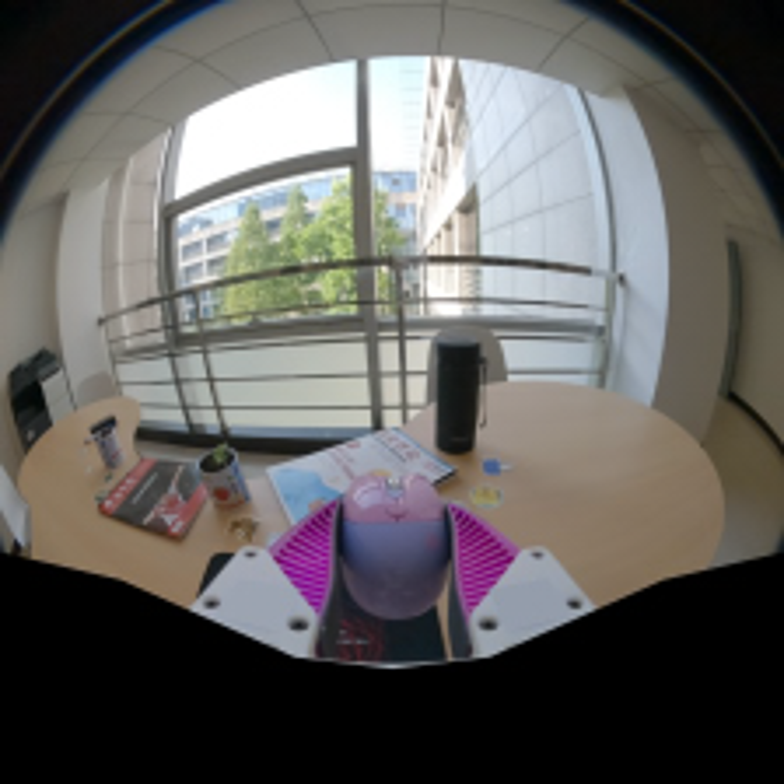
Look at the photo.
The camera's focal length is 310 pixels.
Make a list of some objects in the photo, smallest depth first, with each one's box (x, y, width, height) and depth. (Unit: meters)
black mouse pad: [200, 553, 244, 112], 0.251 m
potted plant: [200, 444, 48, 64], 0.406 m
red black book: [98, 458, 108, 81], 0.432 m
yellow green sticker: [469, 486, 35, 22], 0.459 m
black thermos bottle: [434, 336, 49, 119], 0.512 m
white chair: [427, 326, 81, 76], 1.302 m

